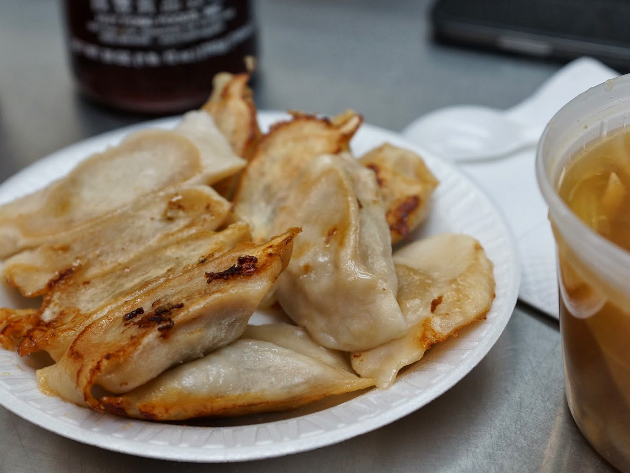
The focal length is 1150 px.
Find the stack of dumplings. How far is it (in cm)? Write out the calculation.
Pixel: (225, 261)
Endpoints: (5, 279), (483, 249)
Span in pixels = sqrt((483 - 5)^2 + (279 - 249)^2) = 479 px
Real span ≈ 15.0 cm
Distance = focal length * real span / span in pixels = 1150 * 15.0 / 479 = 36.0 cm
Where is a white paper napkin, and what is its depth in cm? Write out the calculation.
Pixel: (524, 185)
Endpoints: (519, 298), (557, 71)
Span in pixels = sqrt((557 - 519)^2 + (298 - 71)^2) = 230 px
Real span ≈ 9.0 cm
Distance = focal length * real span / span in pixels = 1150 * 9.0 / 230 = 45.0 cm
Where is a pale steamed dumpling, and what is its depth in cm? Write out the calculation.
Pixel: (235, 383)
Endpoints: (101, 401), (372, 381)
Span in pixels = sqrt((372 - 101)^2 + (401 - 381)^2) = 272 px
Real span ≈ 7.7 cm
Distance = focal length * real span / span in pixels = 1150 * 7.7 / 272 = 32.6 cm
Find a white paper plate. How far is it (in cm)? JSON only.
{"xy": [235, 434], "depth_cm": 31.6}
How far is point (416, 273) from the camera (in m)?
0.367
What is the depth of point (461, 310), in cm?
34.3
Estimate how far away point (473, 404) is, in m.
0.360
